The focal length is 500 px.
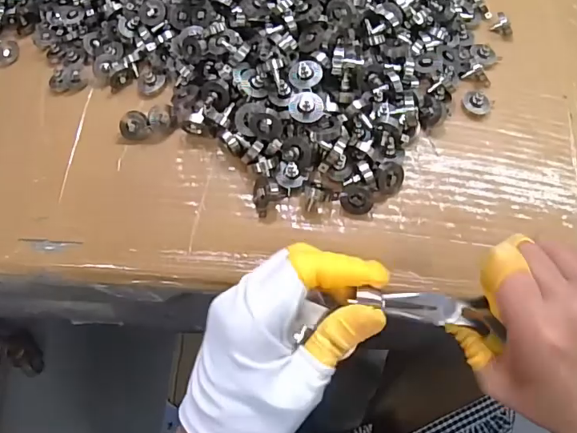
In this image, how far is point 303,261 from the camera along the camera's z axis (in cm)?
24.2

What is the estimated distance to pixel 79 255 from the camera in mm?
323

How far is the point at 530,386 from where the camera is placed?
21.4cm

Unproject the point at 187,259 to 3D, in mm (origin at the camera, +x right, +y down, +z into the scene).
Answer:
(-66, 27, 320)

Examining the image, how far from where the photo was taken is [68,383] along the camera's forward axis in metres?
0.959

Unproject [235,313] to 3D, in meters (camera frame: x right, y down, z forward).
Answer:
(-0.026, 0.046, 0.234)

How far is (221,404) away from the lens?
23.2 centimetres

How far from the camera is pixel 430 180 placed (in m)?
0.329

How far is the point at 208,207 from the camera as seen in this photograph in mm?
329

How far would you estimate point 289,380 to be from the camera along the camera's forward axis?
9.17 inches

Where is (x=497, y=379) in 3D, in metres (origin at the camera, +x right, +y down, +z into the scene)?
(0.109, 0.081, 0.229)

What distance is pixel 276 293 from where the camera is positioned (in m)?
0.231
